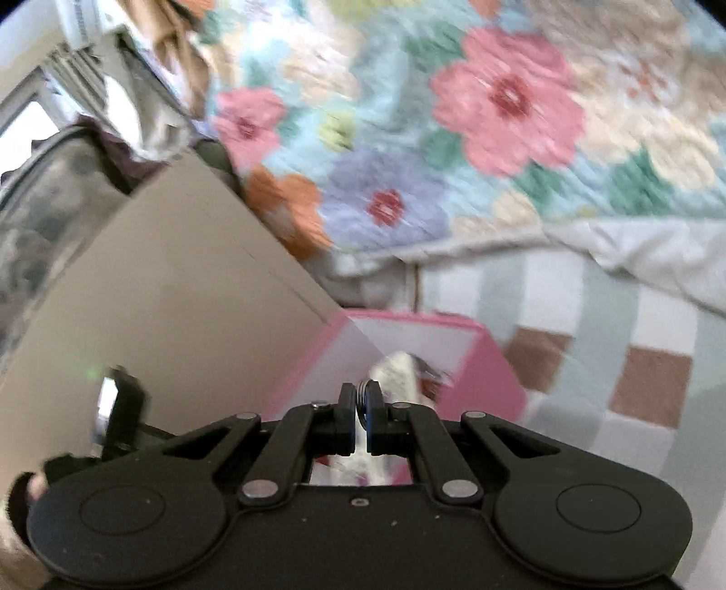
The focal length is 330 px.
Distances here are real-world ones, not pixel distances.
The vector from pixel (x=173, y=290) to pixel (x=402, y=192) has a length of 0.288 m.
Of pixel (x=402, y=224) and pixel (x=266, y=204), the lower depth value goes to pixel (x=402, y=224).
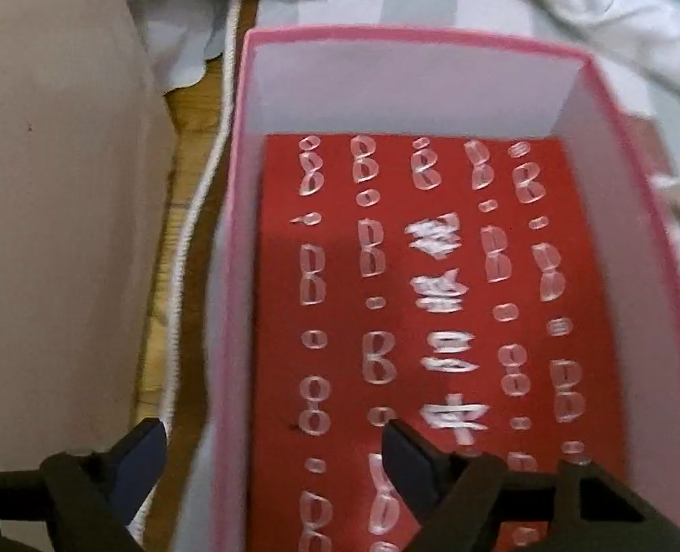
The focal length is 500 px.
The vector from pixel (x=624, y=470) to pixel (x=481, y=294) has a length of 0.122 m.
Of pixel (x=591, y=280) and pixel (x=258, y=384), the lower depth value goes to pixel (x=258, y=384).
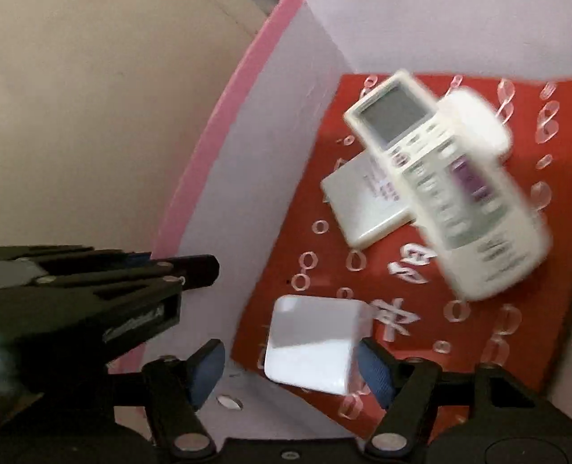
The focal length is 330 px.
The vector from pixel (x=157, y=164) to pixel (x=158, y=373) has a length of 0.197 m.
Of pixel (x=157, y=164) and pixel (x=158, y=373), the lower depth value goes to pixel (x=158, y=373).
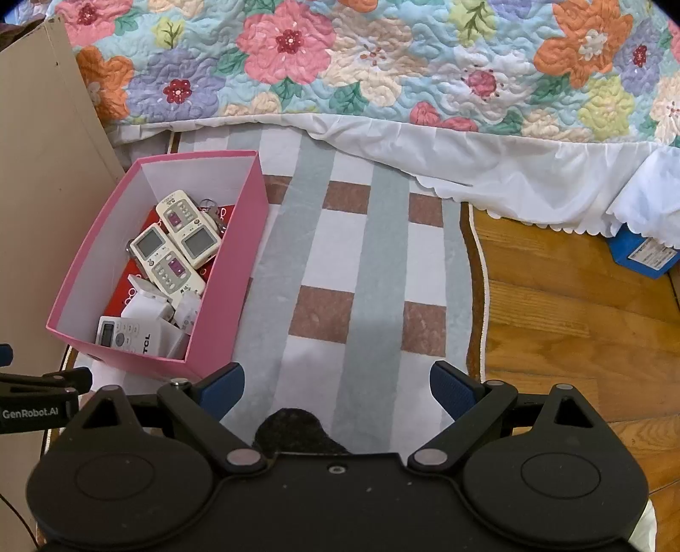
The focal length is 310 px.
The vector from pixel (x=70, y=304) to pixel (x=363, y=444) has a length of 0.392 m.
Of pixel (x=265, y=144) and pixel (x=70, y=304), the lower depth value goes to pixel (x=70, y=304).
